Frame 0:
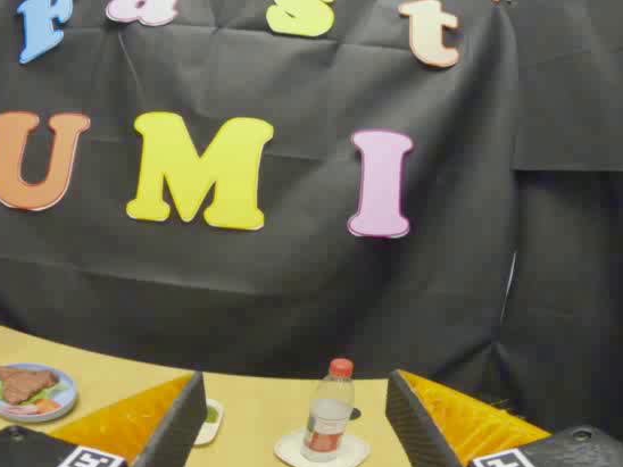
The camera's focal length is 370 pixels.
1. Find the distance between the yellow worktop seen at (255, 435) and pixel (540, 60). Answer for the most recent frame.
125.3cm.
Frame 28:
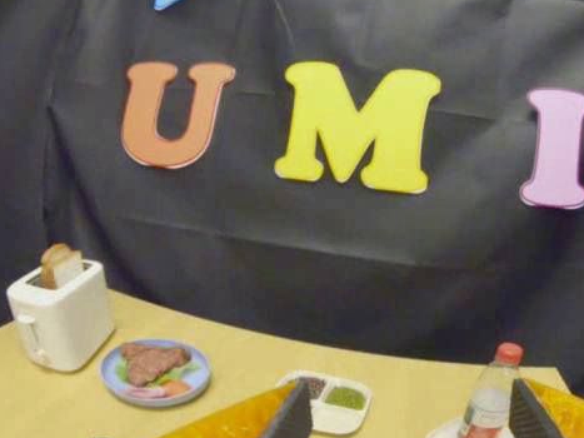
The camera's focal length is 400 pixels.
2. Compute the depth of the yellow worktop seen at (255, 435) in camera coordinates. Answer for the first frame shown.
52.8cm.
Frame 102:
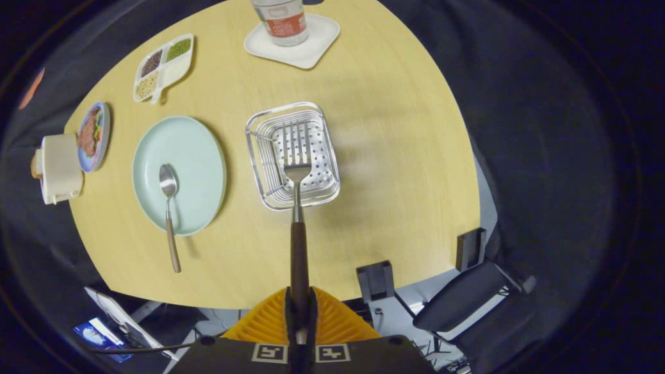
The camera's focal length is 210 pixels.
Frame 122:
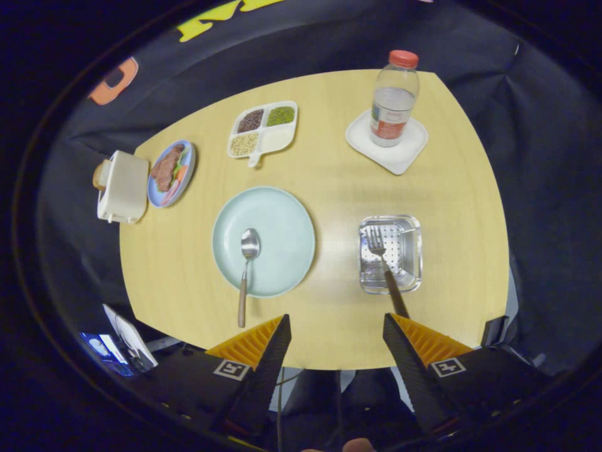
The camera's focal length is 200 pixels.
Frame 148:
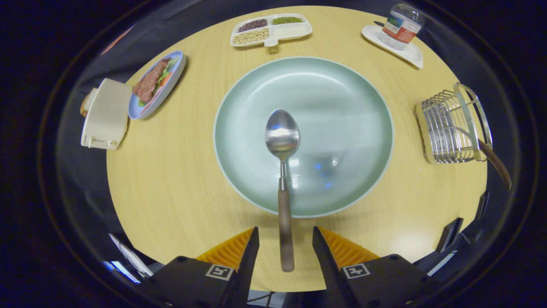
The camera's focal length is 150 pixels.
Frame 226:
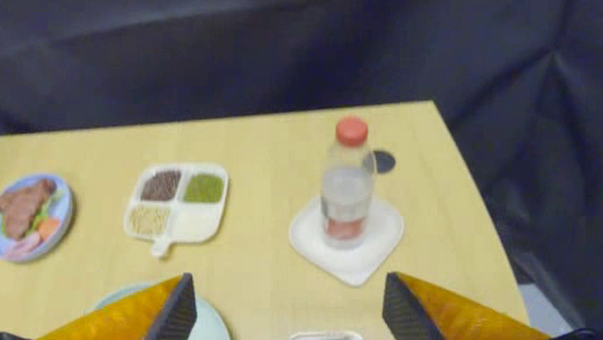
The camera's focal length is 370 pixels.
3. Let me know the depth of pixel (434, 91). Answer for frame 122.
30.5cm.
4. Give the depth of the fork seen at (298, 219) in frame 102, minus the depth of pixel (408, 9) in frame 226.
-48.6cm.
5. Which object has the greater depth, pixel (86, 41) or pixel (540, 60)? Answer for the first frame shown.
Pixel (540, 60).
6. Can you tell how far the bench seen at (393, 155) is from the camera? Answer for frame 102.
26.9cm.
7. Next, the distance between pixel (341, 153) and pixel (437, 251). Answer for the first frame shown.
37.4cm.
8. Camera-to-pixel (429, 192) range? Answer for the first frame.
89.6cm.
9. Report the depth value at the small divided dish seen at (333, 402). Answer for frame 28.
58.2cm.
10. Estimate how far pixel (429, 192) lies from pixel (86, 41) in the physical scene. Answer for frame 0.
100.7cm.
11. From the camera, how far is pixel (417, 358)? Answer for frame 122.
6.4cm.
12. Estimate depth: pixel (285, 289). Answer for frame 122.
32.0cm.
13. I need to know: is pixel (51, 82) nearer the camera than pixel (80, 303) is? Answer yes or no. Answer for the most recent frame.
No.
